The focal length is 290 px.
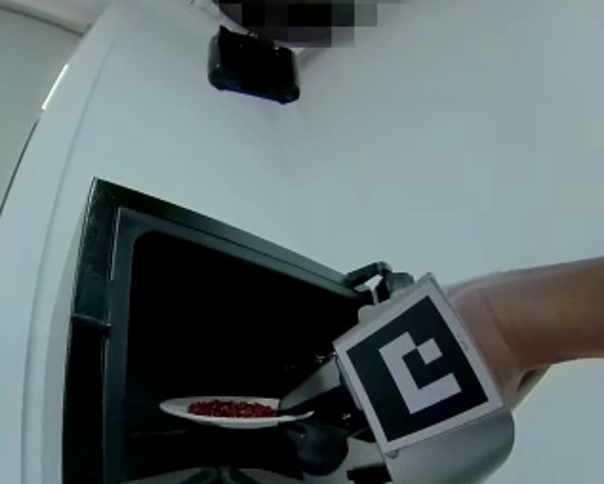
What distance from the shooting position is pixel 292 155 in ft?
5.383

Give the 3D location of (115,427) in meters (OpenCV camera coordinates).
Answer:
(-0.095, 0.094, 0.106)

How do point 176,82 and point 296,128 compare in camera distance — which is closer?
point 176,82

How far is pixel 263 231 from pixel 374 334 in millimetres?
1017

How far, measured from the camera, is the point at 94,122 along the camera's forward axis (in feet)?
2.331

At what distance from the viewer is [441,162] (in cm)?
123.2

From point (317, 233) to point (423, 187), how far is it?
48.0 cm

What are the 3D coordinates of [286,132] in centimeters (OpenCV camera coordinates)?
(-7.1, -63.8, 174.1)

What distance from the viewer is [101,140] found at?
2.307 feet

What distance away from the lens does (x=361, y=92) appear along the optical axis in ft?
5.226

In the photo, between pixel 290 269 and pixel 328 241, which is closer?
pixel 290 269

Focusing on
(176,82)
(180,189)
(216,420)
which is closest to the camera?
(216,420)

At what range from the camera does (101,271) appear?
149mm

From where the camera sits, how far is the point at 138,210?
0.198 meters

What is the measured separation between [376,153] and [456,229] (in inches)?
19.89

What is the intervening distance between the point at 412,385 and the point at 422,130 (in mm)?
1428

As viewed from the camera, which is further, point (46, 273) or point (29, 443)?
point (46, 273)

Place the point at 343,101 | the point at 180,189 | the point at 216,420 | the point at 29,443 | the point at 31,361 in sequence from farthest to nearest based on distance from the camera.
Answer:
the point at 343,101, the point at 180,189, the point at 31,361, the point at 29,443, the point at 216,420

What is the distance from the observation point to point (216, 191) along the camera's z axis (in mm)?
1003

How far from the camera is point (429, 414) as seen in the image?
100 mm

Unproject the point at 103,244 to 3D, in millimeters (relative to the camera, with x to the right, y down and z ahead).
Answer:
(-125, -5, 160)

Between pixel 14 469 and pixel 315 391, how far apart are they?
48.4cm

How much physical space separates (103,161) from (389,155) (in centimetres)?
113.4
